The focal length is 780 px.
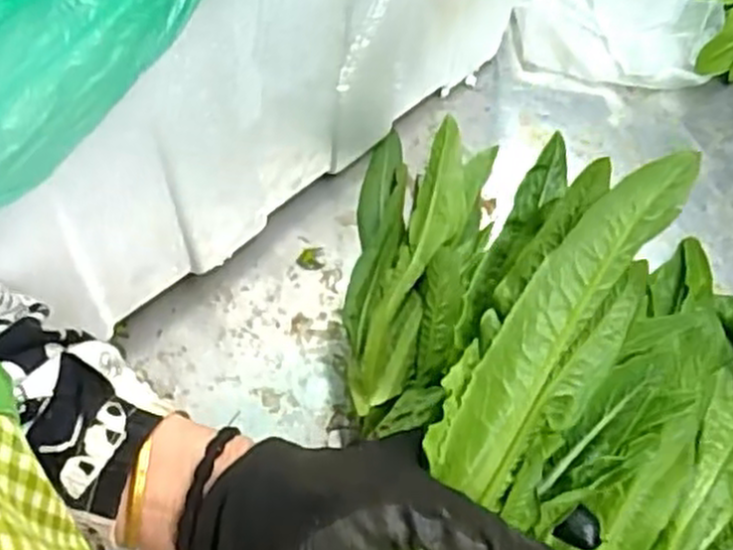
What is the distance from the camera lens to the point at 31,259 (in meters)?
0.380

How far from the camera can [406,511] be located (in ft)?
0.939

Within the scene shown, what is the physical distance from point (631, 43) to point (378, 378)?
0.342 metres

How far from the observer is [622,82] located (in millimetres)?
617

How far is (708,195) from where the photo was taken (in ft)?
1.862

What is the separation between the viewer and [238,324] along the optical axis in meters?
0.522

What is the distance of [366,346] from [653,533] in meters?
0.188

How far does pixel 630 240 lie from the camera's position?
0.322 meters

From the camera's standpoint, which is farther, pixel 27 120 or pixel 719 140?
pixel 719 140

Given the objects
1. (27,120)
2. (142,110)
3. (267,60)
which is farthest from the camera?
(267,60)

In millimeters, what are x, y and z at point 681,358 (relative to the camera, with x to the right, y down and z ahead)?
(165, 44, 407)

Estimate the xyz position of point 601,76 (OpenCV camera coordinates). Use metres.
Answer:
(0.188, -0.158, 0.624)

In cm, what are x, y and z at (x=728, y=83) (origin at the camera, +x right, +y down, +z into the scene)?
(28.6, -15.1, 61.6)

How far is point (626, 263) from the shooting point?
1.059 feet

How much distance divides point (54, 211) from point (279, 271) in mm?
189

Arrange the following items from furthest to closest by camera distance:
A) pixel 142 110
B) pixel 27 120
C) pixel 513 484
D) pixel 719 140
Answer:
pixel 719 140 → pixel 142 110 → pixel 513 484 → pixel 27 120

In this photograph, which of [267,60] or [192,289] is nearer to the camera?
[267,60]

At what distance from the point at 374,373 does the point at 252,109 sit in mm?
170

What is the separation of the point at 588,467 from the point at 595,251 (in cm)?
8.9

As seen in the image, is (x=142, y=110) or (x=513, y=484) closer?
(x=513, y=484)

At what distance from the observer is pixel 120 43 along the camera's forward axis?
0.278 meters

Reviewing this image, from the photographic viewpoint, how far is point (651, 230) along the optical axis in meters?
0.325

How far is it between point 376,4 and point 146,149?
15.6 centimetres
